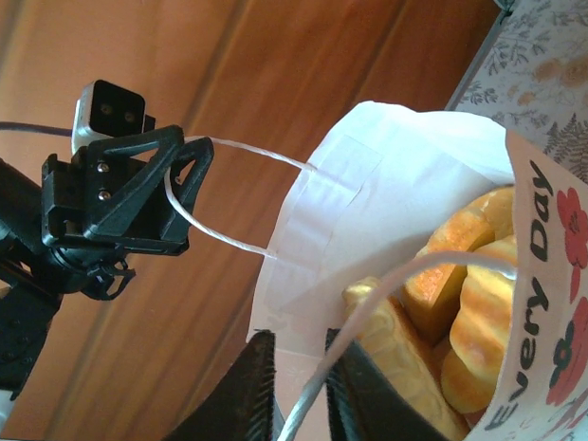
estimated depth of point 130,205	22 cm
point 500,119 vs point 123,241 closest	point 123,241
farther of point 137,82 and point 328,293	point 137,82
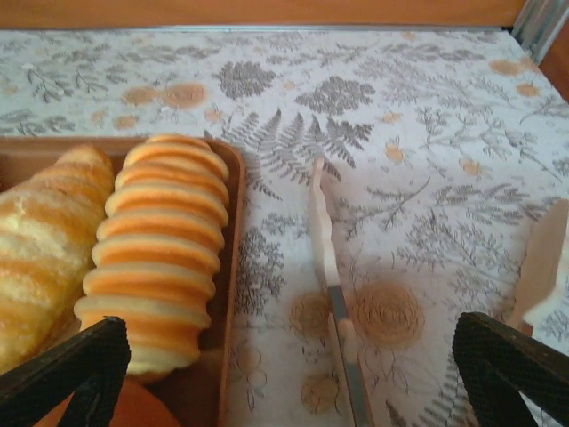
estimated depth of the ridged bun seen at 156,240	17 cm
point 20,395 vs point 52,327 closest	point 20,395
farther of point 487,40 and point 146,285	point 487,40
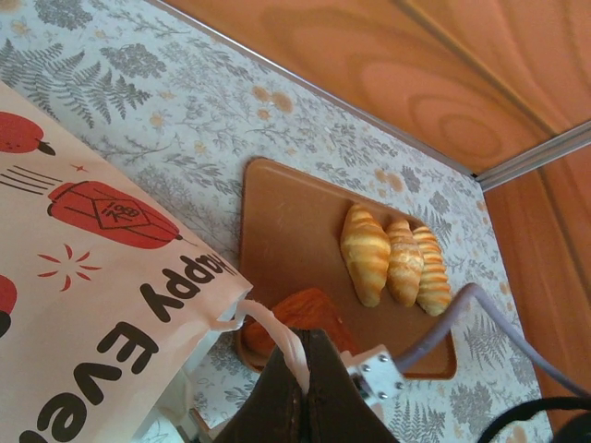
estimated depth of point 457,20	58 cm
point 536,157 vs the reddish-brown bun seen at 309,315 closest	the reddish-brown bun seen at 309,315
farther of point 488,233 and point 373,271	point 488,233
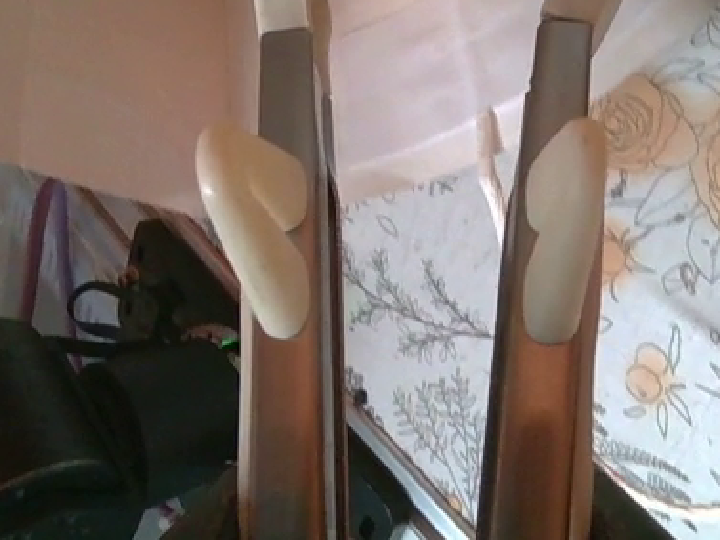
estimated depth of point 20,523	23 cm
point 640,355 vs point 182,455 closest	point 640,355
farther of point 214,313 and point 463,270	point 214,313
